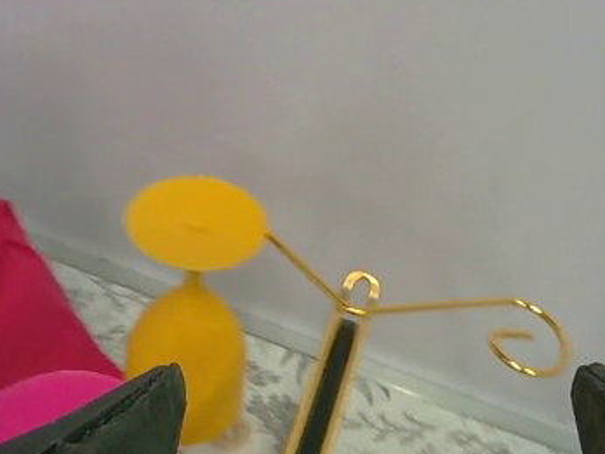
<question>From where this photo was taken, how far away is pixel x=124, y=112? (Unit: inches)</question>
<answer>24.0 in</answer>
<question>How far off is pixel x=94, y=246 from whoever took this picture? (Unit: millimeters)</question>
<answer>737 mm</answer>
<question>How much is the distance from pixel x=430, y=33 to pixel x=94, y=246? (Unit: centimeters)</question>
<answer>43.1 cm</answer>
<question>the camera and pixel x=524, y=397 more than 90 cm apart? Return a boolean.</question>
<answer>False</answer>
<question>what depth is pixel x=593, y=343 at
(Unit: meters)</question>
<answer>0.585 m</answer>
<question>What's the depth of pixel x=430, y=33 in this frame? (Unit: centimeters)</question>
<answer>46.8 cm</answer>
